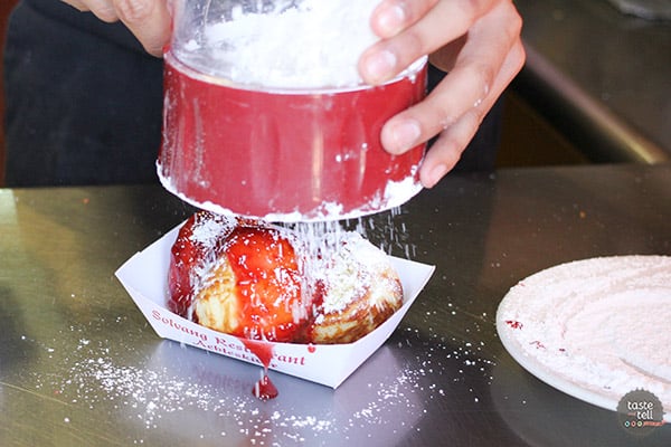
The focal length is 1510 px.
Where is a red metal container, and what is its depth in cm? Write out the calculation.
Location: (284, 148)
Endpoints: (163, 139), (423, 154)
Size in pixels = √((423 - 163)² + (154 - 139)²) = 260 px
Actual size ≈ 10.2 cm
Depth = focal length · actual size / size in pixels = 1510 · 10.2 / 260 = 59.2 cm
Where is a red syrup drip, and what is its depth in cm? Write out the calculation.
Location: (265, 360)
Endpoints: (257, 340), (267, 399)
Size in pixels = √((267 - 257)² + (399 - 340)²) = 60 px
Actual size ≈ 2.6 cm
Depth = focal length · actual size / size in pixels = 1510 · 2.6 / 60 = 65.4 cm
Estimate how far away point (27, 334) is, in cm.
68.4
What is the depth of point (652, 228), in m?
0.813
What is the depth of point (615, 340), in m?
0.685
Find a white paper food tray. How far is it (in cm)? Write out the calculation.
Location: (285, 355)
Endpoints: (117, 277), (384, 340)
Size in pixels = √((384 - 117)² + (340 - 277)²) = 274 px
Actual size ≈ 12.1 cm
Depth = focal length · actual size / size in pixels = 1510 · 12.1 / 274 = 66.7 cm
